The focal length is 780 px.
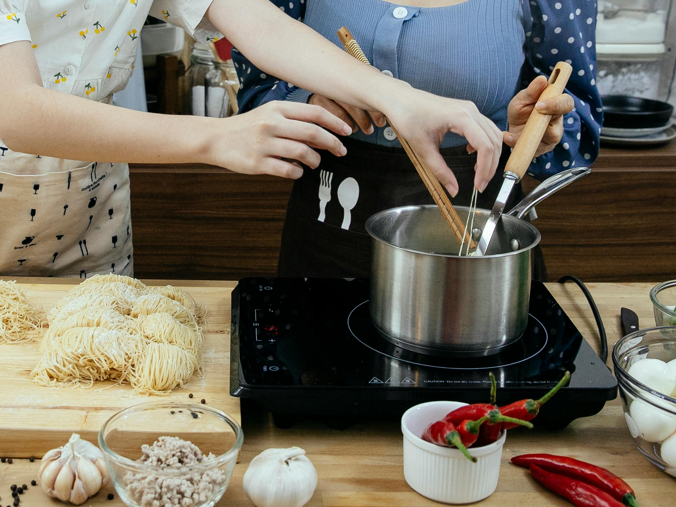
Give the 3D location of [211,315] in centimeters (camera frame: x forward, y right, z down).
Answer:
(120, -19, 9)

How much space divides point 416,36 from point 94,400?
84 centimetres

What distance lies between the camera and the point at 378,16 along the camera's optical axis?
1.40 metres

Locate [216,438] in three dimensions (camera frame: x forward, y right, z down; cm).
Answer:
(86, -13, 20)

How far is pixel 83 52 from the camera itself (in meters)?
1.34

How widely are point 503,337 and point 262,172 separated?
370 mm

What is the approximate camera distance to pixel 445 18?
1.38 m

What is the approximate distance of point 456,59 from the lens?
1387mm

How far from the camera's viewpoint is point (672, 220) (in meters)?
2.38

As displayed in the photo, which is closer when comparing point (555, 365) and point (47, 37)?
point (555, 365)

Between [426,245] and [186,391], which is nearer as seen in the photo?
[186,391]

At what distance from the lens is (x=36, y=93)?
41.7 inches

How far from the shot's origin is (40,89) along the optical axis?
1069mm

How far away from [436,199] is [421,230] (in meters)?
0.09

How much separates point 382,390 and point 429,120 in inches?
15.8

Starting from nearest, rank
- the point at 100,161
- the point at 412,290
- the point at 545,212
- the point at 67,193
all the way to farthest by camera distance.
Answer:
1. the point at 412,290
2. the point at 100,161
3. the point at 67,193
4. the point at 545,212

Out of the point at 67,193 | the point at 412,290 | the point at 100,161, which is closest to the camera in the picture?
the point at 412,290

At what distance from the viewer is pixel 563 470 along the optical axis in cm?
84

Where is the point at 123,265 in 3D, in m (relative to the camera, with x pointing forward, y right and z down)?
(1.60, -0.44, 0.02)

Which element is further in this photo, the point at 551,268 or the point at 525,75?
the point at 551,268

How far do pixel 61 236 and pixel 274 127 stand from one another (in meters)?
0.65

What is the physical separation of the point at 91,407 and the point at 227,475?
0.22 metres

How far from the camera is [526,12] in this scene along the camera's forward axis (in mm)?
1410
